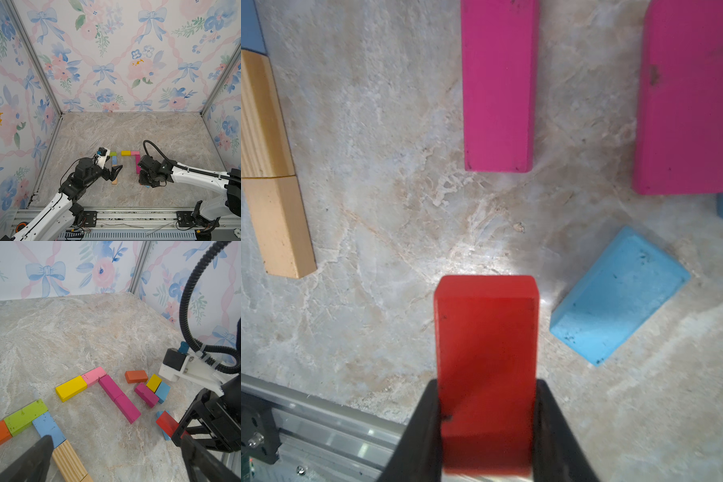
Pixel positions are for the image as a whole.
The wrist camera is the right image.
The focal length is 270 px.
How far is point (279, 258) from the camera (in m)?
0.172
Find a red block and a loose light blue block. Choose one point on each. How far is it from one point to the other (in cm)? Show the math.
Red block: pixel (486, 334), depth ≈ 7.5 cm
Loose light blue block: pixel (619, 295), depth ≈ 11.8 cm
Offset across the image ≈ 5.7 cm
Depth offset = 11.8 − 7.5 = 4.3 cm
Straight-line distance = √(offset across the image² + depth offset²) = √(5.7² + 4.3²) = 7.1 cm
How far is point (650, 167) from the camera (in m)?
0.101
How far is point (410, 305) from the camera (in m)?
0.171
